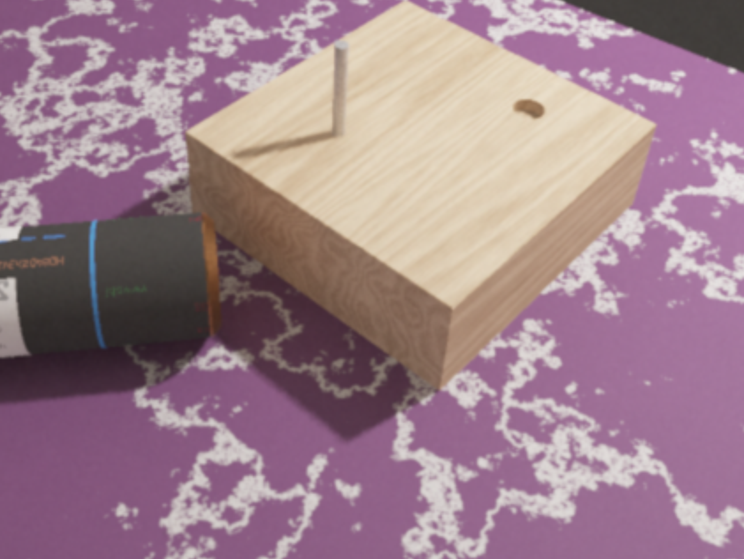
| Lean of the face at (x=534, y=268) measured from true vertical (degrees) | 0 deg |
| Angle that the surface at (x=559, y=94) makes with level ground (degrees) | 0 deg |
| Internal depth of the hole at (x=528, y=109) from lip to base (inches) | 0.3 inches |
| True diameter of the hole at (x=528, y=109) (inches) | 0.6 inches |
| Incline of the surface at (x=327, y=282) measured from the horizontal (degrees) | 90 deg |
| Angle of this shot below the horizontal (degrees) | 47 deg |
